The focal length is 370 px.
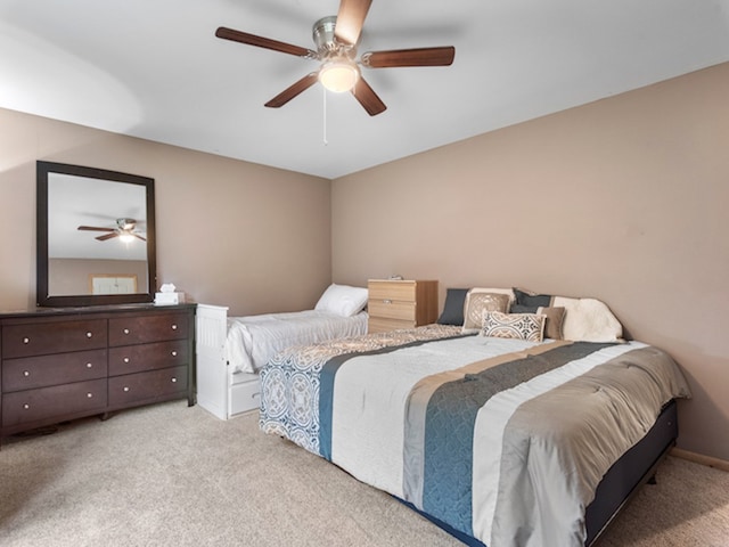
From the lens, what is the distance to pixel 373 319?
12.6 ft

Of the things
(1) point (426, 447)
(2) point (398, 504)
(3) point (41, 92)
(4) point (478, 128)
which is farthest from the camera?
(4) point (478, 128)

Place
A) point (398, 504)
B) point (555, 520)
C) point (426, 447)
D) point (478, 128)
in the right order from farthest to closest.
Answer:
point (478, 128), point (398, 504), point (426, 447), point (555, 520)

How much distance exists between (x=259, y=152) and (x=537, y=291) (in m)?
3.03

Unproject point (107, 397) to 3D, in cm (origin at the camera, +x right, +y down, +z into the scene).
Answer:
(-199, 96, 286)

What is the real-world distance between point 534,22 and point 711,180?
1.51 meters

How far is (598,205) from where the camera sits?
2.73 metres

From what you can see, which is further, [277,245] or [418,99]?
[277,245]

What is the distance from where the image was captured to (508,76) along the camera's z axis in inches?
95.3

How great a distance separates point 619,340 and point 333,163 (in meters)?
3.27

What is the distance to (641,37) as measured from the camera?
2.03 m

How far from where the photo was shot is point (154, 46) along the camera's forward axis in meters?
2.08

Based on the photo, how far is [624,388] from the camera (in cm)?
161

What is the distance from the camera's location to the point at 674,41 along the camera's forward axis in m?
2.06

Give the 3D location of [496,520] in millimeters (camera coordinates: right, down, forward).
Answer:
(437, 820, 1229)

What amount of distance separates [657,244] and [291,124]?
9.52ft

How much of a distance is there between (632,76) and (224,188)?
3.65m

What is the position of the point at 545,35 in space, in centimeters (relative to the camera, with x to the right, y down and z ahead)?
(98, -129, 202)

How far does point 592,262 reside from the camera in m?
2.76

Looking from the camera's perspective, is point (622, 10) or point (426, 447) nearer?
point (426, 447)

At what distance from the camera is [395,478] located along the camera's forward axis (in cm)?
159

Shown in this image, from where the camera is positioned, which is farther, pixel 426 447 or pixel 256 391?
pixel 256 391

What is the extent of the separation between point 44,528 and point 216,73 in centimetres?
256
